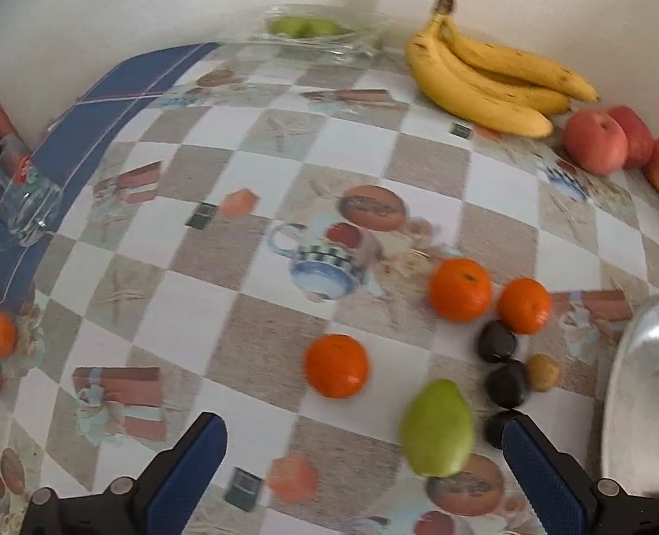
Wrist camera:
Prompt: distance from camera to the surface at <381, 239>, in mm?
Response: 233 millimeters.

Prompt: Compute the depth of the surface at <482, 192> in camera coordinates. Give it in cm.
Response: 24.7 centimeters.

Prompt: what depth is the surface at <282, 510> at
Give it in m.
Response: 0.153 meters.

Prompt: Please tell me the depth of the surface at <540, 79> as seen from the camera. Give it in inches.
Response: 10.4 inches.

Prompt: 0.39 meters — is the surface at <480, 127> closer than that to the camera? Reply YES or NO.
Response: YES.

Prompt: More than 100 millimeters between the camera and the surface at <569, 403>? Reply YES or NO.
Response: YES.

